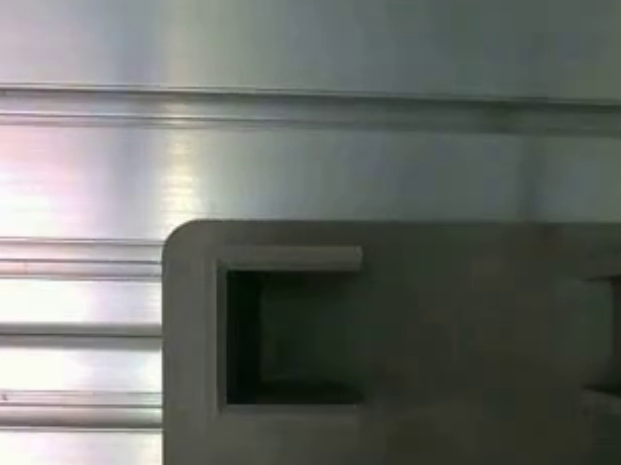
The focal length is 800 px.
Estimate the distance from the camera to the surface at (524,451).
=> 7.9 in
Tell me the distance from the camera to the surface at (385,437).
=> 7.9 in
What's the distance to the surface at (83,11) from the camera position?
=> 8.5 in
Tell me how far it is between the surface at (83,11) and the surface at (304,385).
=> 4.4 in
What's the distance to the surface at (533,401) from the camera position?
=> 8.0 in
